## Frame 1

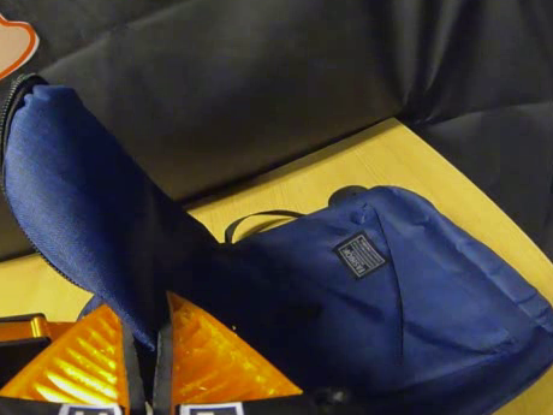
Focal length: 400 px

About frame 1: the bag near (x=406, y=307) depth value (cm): 30.4
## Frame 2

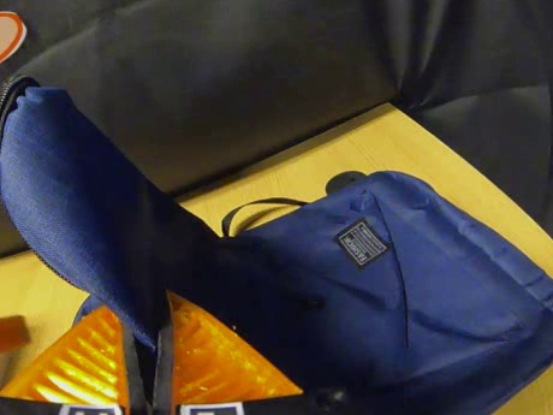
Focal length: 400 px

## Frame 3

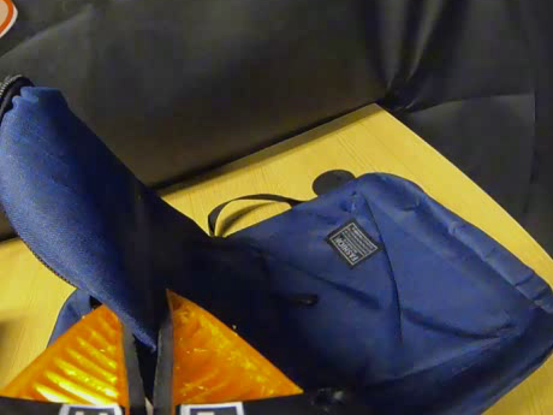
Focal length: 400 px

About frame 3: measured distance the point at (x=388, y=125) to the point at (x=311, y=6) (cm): 24.0
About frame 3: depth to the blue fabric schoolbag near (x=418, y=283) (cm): 30.9
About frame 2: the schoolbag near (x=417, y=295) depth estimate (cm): 30.4
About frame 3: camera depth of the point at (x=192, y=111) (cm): 48.7
